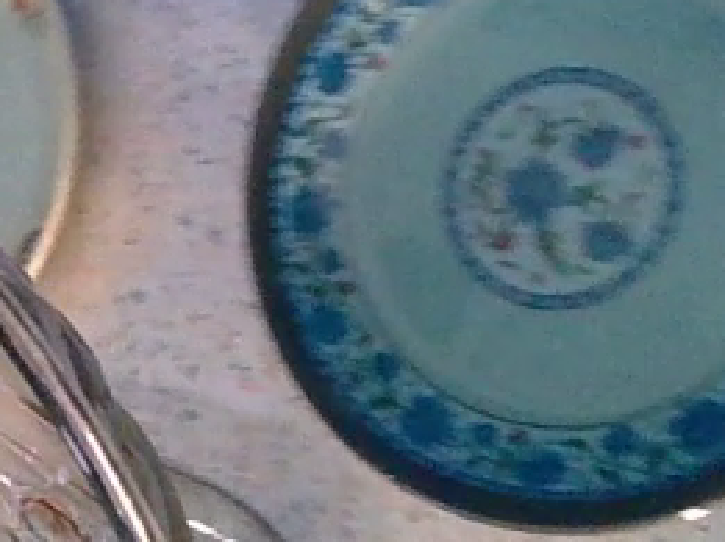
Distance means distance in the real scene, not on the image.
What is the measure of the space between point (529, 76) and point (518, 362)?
65mm

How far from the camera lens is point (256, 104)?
27.1cm

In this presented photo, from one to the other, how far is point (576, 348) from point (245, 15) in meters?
0.128

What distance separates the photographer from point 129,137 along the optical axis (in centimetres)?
31.4

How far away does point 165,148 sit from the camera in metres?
0.306

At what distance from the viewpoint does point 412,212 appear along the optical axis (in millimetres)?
265

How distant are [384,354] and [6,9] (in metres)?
0.170

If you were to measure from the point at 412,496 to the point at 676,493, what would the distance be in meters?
0.067

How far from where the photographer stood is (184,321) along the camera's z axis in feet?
0.979

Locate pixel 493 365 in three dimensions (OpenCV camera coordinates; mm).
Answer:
(29, 22, 252)

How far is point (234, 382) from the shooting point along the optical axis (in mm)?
290

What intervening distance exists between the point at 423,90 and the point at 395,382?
70 mm

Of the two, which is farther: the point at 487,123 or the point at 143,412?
the point at 143,412

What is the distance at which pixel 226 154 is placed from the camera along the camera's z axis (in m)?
0.297

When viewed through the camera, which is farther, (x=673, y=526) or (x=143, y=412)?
(x=143, y=412)

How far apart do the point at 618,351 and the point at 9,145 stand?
7.72 inches

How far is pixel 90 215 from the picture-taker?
0.318m

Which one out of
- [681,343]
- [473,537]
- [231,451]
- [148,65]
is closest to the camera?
[681,343]

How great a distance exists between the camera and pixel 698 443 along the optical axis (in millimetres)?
225

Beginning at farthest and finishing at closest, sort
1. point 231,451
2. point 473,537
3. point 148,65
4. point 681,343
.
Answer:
1. point 148,65
2. point 231,451
3. point 473,537
4. point 681,343

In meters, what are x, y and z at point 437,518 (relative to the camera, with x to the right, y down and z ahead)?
(0.017, 0.059, 0.260)

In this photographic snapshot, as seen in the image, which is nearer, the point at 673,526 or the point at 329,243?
the point at 673,526

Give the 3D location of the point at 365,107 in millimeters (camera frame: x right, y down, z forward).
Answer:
(0, -40, 272)
